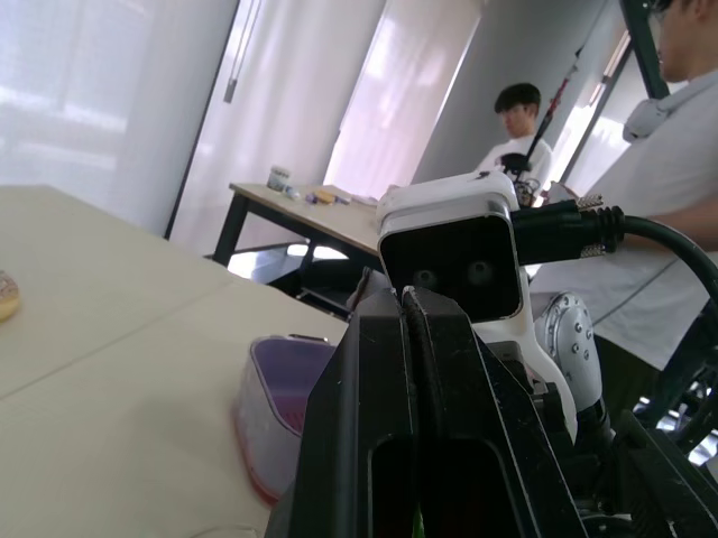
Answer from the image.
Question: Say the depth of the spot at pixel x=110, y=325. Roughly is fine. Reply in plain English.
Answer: Roughly 18 in from the viewpoint.

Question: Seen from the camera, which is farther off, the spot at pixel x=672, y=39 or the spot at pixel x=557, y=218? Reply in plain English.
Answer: It would be the spot at pixel x=672, y=39.

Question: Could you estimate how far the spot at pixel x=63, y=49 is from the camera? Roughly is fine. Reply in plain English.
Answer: Close to 33 in.

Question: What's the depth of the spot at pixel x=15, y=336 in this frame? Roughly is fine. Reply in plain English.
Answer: Close to 15 in.

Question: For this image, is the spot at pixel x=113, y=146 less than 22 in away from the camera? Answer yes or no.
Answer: No

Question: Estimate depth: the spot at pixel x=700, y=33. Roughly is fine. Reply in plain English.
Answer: Roughly 36 in from the viewpoint.

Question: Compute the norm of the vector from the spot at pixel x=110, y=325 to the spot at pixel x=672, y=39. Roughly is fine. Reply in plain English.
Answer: Straight line: 47 in.

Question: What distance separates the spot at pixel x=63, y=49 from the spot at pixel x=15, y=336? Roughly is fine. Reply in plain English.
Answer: Straight line: 28 in.

